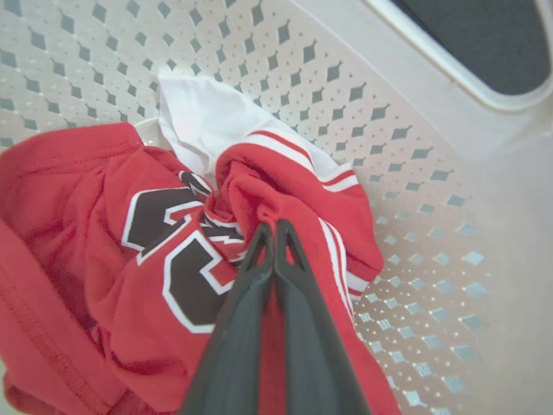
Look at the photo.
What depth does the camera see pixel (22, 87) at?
0.111 metres.
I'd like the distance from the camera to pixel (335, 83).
0.117 metres.
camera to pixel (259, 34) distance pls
0.116 metres.
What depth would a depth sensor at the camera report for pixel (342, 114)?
0.125 metres.
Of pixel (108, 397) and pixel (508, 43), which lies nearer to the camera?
Pixel (108, 397).
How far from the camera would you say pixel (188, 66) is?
0.139 metres.
